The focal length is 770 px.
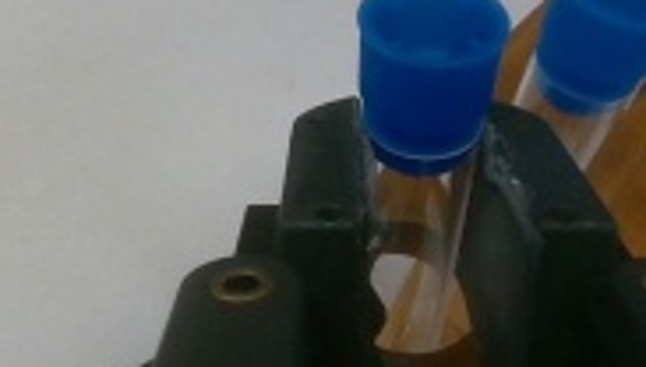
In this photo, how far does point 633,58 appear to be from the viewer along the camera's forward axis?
0.252 feet

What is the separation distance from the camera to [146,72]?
26.0 centimetres

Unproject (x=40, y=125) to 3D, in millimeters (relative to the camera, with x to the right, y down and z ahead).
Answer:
(-89, -19, 242)

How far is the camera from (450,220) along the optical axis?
83 millimetres

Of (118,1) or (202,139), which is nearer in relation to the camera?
(202,139)

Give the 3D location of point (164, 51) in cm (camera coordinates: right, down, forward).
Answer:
(-5.6, -4.7, 26.8)

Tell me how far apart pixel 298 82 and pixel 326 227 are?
0.190m

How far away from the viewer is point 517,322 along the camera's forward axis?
0.078 metres

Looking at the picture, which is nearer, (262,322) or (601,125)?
(262,322)

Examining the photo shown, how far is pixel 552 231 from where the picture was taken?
0.236ft

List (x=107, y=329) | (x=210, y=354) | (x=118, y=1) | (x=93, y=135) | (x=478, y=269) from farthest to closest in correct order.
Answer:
(x=118, y=1), (x=93, y=135), (x=107, y=329), (x=478, y=269), (x=210, y=354)

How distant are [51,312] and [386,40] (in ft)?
0.519

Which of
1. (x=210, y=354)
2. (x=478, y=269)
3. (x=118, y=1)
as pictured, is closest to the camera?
(x=210, y=354)

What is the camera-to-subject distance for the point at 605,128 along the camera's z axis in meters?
0.089

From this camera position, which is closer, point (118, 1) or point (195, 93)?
point (195, 93)

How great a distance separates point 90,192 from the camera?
0.741 ft

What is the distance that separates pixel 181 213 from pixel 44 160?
47 millimetres

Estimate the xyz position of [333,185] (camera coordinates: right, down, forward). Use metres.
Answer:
(0.001, 0.000, 0.081)

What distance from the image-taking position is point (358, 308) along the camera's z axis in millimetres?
78

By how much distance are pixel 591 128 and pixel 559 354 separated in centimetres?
2.7

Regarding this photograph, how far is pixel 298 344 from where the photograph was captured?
6.3 centimetres

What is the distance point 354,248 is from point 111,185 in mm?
166
